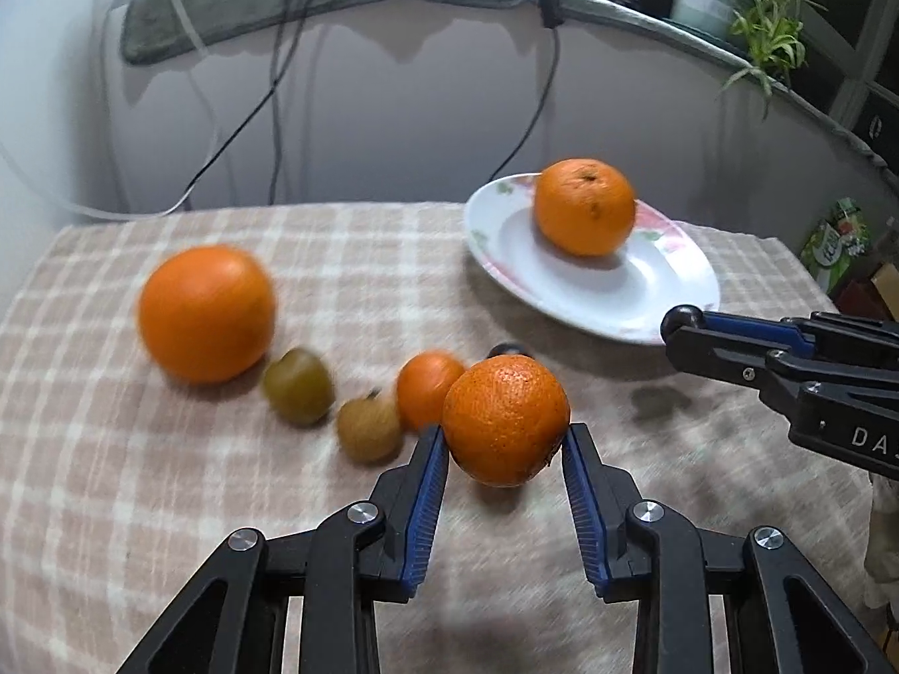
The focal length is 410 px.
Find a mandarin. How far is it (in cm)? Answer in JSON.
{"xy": [507, 414], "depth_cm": 10.3}
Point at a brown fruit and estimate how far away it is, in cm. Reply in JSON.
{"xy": [369, 430], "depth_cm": 15.0}
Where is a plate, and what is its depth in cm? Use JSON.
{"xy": [620, 308], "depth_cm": 25.7}
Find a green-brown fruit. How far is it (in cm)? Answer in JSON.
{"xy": [296, 387], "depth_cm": 15.2}
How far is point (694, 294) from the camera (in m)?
0.26
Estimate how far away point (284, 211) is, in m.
0.26
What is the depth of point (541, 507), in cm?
16.2
